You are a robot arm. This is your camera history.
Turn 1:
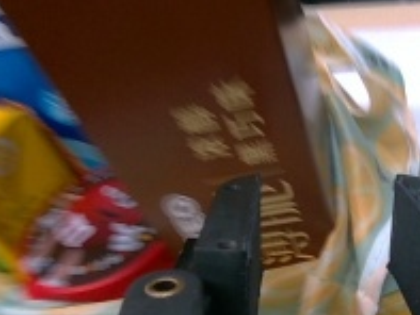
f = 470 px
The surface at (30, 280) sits 17 centimetres from the camera.
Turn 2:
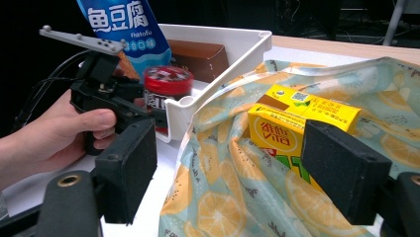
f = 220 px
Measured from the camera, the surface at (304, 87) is 19 centimetres away.
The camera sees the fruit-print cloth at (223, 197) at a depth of 21 centimetres.
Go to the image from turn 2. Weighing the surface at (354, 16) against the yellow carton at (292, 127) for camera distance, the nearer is the yellow carton at (292, 127).
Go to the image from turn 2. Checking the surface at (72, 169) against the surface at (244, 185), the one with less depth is the surface at (244, 185).
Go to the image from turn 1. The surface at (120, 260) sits 16 centimetres from the camera.
